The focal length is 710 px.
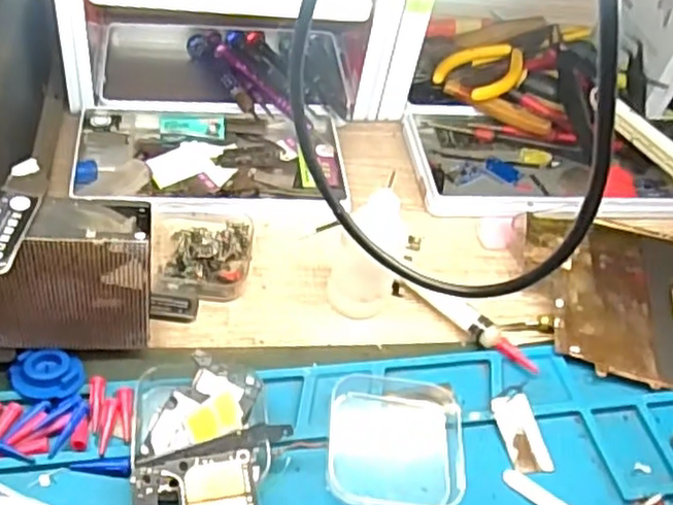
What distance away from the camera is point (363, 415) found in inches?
14.11

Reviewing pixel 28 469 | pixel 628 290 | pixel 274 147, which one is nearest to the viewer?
pixel 28 469

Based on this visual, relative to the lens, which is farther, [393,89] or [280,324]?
[393,89]

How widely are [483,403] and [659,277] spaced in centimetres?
15.4

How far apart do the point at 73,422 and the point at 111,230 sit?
3.70 inches

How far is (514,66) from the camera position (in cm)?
53.9

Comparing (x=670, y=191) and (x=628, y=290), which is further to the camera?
(x=670, y=191)

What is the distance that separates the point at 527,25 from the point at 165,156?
30.7cm

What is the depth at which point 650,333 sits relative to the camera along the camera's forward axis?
1.382 feet

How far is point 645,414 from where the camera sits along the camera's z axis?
0.392 m

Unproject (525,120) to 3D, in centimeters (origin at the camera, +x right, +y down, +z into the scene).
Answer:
(13.1, -9.4, 52.3)

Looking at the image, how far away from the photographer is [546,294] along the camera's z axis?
431mm

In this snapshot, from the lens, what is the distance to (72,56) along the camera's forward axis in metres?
0.445

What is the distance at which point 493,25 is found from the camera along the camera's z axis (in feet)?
1.896

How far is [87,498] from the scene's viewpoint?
0.310m

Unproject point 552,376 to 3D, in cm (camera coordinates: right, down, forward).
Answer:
(11.4, 6.7, 39.5)

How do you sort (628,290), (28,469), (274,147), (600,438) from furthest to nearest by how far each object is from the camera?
(274,147)
(628,290)
(600,438)
(28,469)

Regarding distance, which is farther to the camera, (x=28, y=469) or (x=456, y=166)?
(x=456, y=166)

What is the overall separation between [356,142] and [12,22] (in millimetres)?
242

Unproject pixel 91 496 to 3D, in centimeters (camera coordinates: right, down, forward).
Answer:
(-11.2, 11.1, 31.0)

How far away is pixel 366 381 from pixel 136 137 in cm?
23.8

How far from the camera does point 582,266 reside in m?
0.443

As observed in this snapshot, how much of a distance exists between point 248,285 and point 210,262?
2.7 cm
